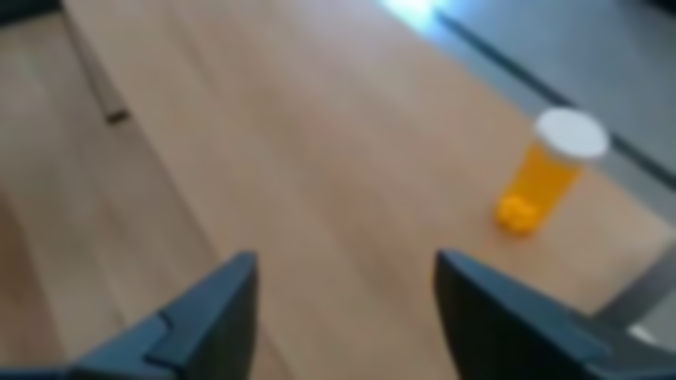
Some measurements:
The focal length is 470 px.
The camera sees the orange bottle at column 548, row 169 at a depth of 19.6 centimetres.
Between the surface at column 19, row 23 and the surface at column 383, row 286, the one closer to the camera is the surface at column 383, row 286.
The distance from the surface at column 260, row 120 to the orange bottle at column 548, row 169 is 15.0 centimetres.
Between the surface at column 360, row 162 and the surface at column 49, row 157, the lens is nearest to the surface at column 360, row 162.
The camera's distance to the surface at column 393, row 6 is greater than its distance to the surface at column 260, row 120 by 187.0 centimetres.
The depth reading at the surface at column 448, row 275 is 10.0 centimetres.
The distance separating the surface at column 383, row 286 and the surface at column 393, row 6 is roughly 212.7 centimetres.
